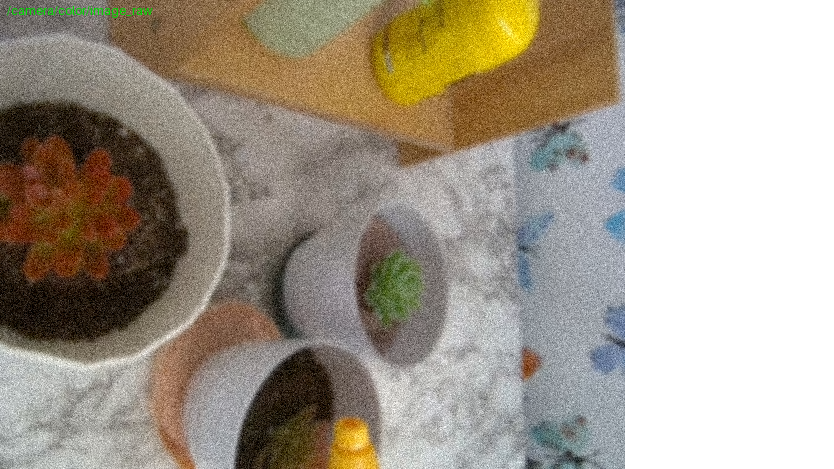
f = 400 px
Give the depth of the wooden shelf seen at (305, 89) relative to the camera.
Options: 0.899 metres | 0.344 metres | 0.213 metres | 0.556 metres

0.344 metres

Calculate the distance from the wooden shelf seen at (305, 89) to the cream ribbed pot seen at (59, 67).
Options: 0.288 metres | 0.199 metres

0.199 metres

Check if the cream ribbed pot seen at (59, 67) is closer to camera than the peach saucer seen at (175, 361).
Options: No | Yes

Yes

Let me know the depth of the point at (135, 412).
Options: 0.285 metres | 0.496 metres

0.285 metres

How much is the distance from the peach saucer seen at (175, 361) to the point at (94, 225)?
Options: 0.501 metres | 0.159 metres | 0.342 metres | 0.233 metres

0.159 metres

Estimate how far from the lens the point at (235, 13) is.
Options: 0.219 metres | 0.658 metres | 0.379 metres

0.219 metres

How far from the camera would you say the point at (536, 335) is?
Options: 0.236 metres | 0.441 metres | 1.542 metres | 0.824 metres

0.824 metres

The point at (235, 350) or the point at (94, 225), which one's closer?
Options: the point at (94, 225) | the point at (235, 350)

the point at (94, 225)

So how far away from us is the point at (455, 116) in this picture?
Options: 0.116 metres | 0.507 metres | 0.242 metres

0.507 metres

